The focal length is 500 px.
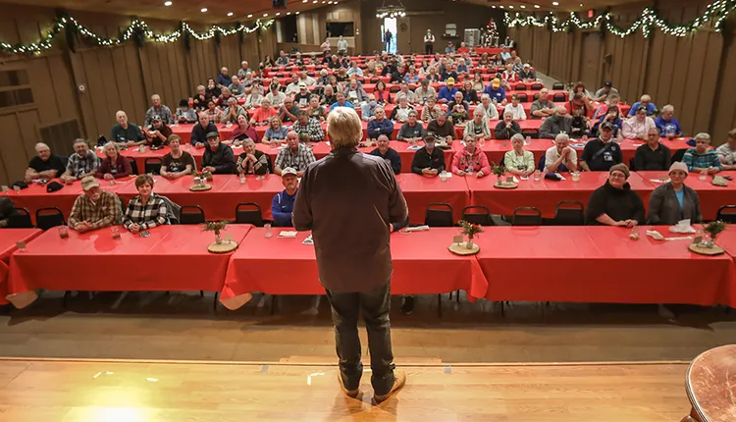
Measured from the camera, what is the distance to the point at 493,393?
3511 millimetres

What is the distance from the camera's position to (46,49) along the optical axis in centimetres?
1156

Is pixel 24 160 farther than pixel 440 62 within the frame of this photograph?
No

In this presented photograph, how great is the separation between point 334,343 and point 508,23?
1342 inches

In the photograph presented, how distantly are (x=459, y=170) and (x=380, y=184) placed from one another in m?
4.51

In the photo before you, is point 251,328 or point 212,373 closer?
point 212,373

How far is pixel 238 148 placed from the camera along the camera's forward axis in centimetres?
857

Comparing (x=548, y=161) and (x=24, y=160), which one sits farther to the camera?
(x=24, y=160)

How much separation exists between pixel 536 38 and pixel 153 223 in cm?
2774

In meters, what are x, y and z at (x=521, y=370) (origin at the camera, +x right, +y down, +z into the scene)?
(1.16, 1.21, 3.76)

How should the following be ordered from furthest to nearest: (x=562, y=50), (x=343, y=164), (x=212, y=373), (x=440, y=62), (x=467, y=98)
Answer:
(x=562, y=50) → (x=440, y=62) → (x=467, y=98) → (x=212, y=373) → (x=343, y=164)

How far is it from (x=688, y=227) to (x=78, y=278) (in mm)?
5886

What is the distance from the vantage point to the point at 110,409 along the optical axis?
11.6 ft

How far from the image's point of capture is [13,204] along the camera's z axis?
630cm

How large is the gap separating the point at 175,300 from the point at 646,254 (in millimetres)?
4624

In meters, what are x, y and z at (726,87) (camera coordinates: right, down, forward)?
(7.59, -2.60, 10.66)

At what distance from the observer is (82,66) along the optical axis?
13.0 meters

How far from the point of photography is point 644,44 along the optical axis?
49.7 ft

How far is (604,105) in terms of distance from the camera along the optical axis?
11456 millimetres

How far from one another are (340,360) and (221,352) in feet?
5.25

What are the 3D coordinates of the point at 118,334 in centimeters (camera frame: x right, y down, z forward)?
(-237, 117, 475)

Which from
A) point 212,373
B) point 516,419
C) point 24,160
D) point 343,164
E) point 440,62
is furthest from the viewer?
point 440,62

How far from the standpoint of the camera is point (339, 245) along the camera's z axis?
2.76 meters
